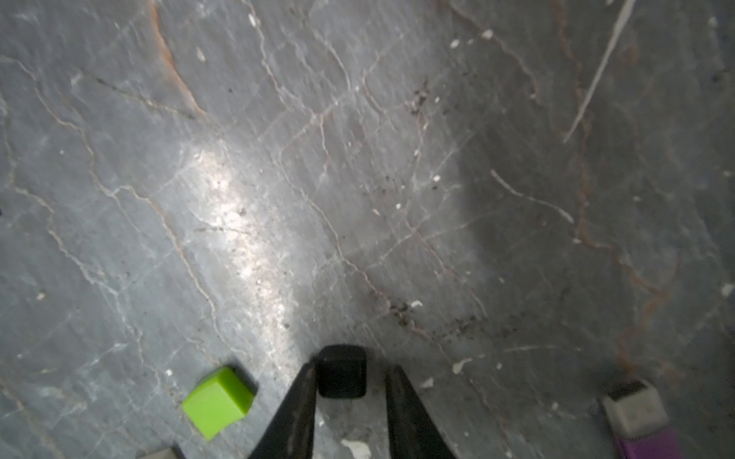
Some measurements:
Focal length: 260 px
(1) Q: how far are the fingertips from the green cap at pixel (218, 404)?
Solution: Around 5.0 centimetres
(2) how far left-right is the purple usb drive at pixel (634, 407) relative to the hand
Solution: 9.8 centimetres to the right
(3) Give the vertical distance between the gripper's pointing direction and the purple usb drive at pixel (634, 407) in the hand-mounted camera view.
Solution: 0.5 centimetres down
